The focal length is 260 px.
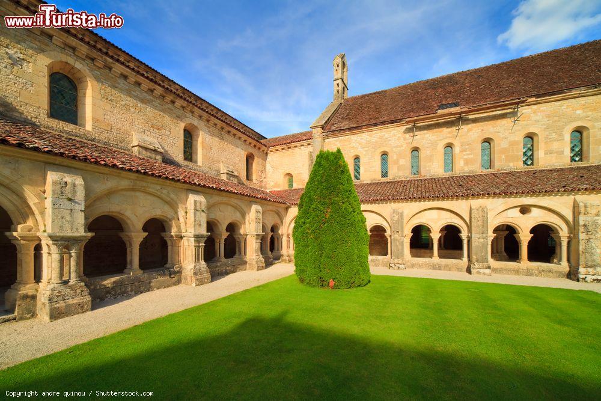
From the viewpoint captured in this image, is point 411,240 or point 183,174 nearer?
point 183,174

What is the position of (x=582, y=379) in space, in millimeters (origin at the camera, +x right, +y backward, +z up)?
(4187, -3930, -2663)

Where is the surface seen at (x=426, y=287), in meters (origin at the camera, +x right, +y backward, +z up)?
(4.63, -9.72, -3.20)

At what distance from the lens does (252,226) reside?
13867 millimetres

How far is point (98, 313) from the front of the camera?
680cm

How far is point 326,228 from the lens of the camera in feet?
30.8

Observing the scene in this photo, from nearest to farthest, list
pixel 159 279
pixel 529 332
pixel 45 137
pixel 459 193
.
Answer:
pixel 529 332 → pixel 45 137 → pixel 159 279 → pixel 459 193

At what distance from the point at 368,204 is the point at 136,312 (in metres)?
12.0

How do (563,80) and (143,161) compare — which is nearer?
(143,161)

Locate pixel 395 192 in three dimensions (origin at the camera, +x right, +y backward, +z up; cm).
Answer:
(539, -1504, 44)

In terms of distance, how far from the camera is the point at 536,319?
6395 mm

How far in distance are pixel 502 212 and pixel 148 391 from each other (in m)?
15.2

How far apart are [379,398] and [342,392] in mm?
488

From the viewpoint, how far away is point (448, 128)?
16203mm

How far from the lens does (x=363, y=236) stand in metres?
9.64

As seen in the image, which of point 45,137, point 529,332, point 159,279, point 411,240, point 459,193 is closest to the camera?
point 529,332

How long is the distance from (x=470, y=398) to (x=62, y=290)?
28.6 feet

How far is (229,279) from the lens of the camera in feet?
37.0

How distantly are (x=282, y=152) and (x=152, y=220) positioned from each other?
10.5m

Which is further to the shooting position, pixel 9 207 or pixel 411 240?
pixel 411 240

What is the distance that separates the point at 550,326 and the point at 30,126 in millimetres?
14725

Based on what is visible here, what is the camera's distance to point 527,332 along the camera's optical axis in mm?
5602

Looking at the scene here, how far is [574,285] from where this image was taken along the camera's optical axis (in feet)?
34.2
